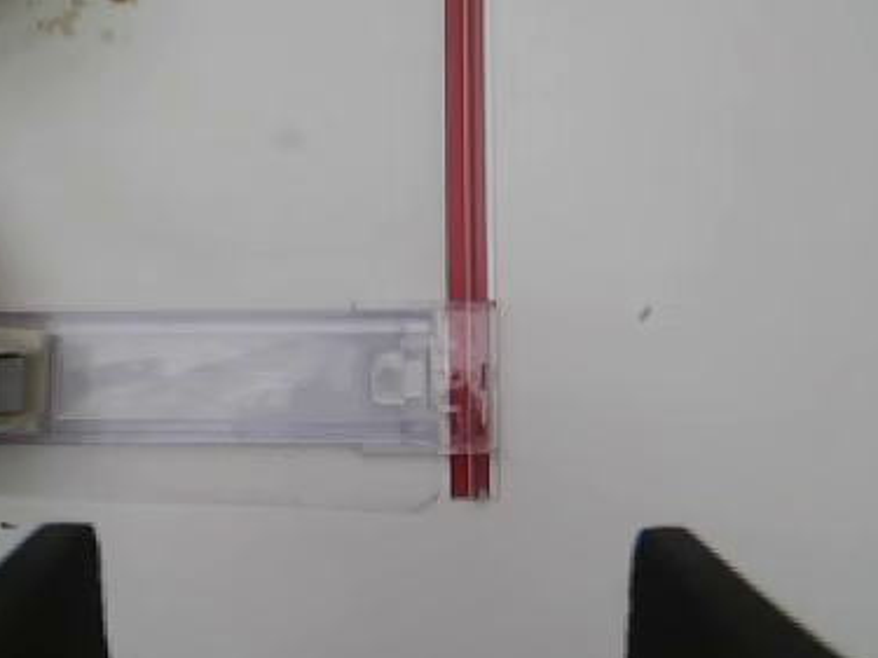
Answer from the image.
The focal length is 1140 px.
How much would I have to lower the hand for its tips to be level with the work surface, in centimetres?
17.1 cm.

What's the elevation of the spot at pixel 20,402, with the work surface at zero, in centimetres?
1.8 cm.

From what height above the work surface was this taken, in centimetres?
29.1 cm.

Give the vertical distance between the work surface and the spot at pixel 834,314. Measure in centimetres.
0.0 cm.

